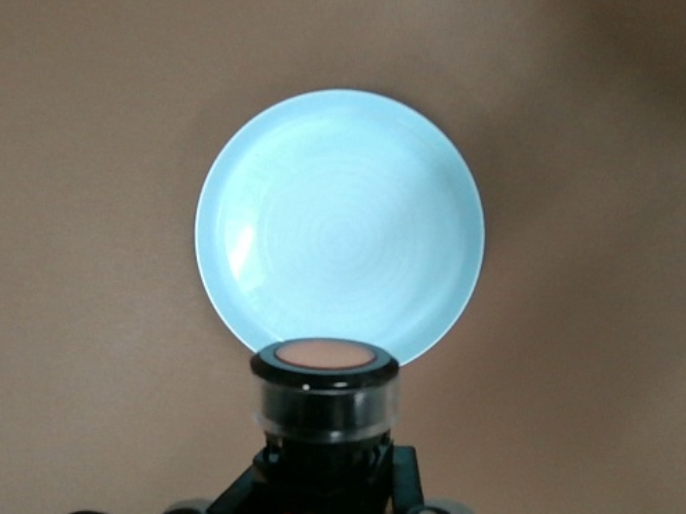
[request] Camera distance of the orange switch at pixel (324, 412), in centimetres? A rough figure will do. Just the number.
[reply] 12
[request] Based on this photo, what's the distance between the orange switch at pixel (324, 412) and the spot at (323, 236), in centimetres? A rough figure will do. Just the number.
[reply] 24
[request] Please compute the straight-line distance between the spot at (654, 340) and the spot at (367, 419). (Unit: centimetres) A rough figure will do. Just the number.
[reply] 34
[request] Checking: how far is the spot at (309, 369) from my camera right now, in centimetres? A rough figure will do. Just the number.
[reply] 13
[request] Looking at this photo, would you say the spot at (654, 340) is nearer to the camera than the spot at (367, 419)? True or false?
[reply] False.
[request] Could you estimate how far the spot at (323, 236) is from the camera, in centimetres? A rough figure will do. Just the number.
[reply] 36
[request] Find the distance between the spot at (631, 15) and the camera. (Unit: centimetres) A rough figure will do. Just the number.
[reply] 36
